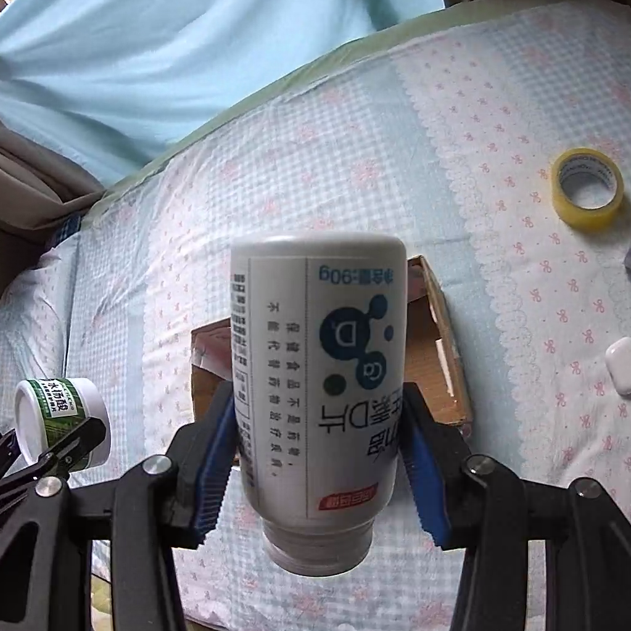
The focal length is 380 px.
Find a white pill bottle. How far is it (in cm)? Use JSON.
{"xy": [321, 368], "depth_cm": 8.4}
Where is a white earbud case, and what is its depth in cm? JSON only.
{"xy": [625, 366], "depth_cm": 29.1}
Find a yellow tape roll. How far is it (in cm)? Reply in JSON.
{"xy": [589, 186], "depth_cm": 36.6}
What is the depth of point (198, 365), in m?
0.466
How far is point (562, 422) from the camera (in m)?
0.318
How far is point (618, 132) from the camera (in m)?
0.351
